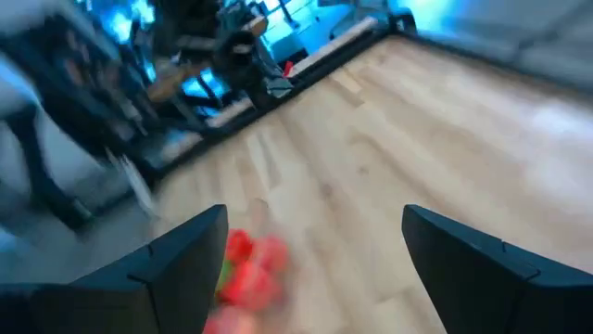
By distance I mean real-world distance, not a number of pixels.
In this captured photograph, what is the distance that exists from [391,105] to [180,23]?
389 mm

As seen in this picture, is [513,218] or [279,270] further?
[279,270]

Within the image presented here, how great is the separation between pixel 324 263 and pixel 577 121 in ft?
1.21

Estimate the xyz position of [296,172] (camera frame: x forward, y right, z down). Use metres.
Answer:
(0.561, 0.004, 0.013)

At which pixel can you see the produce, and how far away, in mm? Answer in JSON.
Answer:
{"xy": [251, 270], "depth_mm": 372}

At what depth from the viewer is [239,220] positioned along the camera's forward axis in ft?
1.77

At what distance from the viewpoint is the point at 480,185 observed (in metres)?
0.38

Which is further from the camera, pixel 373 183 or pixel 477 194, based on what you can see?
pixel 373 183

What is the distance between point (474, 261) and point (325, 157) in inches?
19.07

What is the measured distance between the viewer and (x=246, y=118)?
785 mm

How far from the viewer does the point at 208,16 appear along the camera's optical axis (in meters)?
0.47

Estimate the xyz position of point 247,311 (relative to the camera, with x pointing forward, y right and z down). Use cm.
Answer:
(36.9, -5.7, 17.9)

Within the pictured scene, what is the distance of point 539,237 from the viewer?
1.011 ft

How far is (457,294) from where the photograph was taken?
0.08 metres

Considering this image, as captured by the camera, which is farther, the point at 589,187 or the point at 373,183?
the point at 373,183

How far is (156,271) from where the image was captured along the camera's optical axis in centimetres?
6.0

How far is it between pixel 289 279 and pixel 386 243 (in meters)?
0.14

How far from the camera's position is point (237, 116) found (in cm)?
80.1
